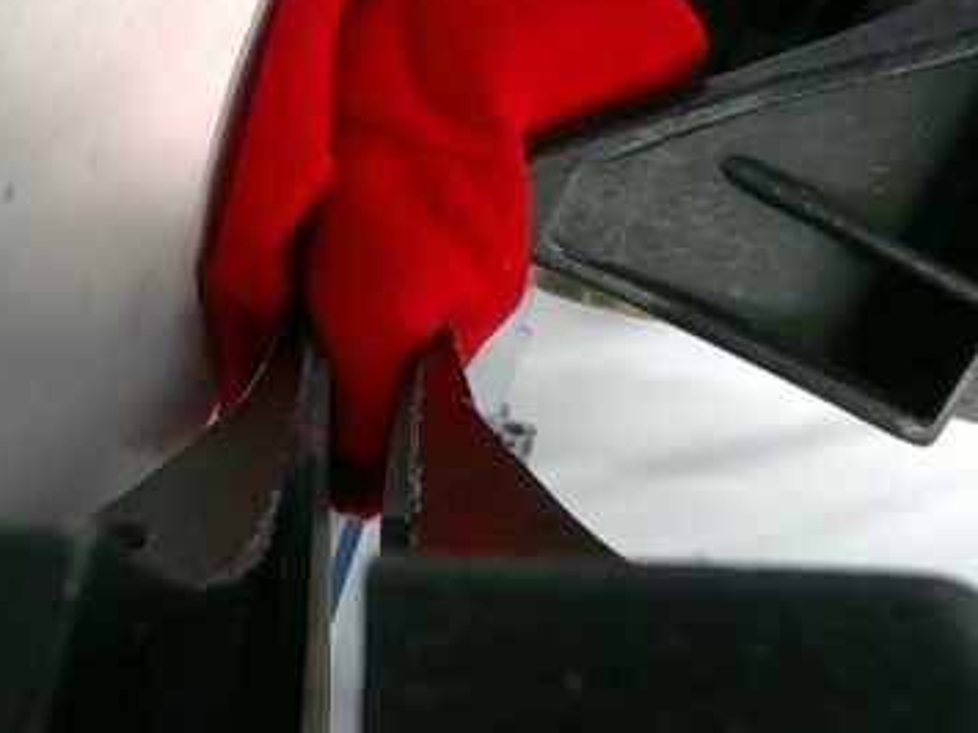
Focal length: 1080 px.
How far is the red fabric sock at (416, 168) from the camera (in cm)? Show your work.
Actual span: about 4.0 cm
Edge pixels: (260, 55), (528, 249)
Span in the image = sqrt((528 - 260)^2 + (249 - 55)^2) = 331 px
Depth = focal length * actual span / span in the image = 1080 * 4.0 / 331 = 13.1 cm
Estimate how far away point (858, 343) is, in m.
0.169
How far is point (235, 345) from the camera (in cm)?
13.4
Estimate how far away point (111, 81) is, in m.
0.097
